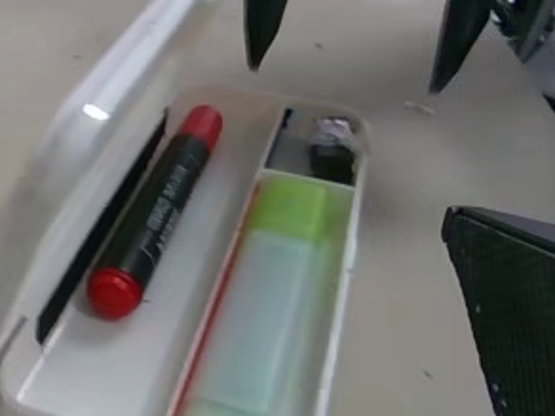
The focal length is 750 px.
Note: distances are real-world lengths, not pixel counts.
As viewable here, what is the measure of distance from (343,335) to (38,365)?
96 millimetres

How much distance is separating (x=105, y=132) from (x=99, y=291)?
0.093 m

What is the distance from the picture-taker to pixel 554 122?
0.382 meters

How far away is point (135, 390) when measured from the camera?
0.211 meters

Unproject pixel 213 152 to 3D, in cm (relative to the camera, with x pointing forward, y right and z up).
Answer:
(31.4, -2.7, 2.3)

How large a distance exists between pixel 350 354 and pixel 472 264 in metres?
0.142

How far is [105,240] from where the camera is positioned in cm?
25.5

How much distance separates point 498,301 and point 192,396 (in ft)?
0.431

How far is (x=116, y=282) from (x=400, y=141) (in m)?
0.165

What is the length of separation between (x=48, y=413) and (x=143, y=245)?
0.074m

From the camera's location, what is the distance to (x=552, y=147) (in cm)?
36.3

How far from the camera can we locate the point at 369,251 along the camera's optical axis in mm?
282

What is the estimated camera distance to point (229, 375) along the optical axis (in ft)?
0.712

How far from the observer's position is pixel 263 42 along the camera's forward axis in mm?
350

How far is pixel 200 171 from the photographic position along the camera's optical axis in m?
0.294

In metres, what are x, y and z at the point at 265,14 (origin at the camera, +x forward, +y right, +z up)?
(0.343, -0.006, 0.089)

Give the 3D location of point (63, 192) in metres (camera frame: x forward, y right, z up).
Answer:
(0.141, -0.042, 0.003)

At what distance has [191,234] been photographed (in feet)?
0.891
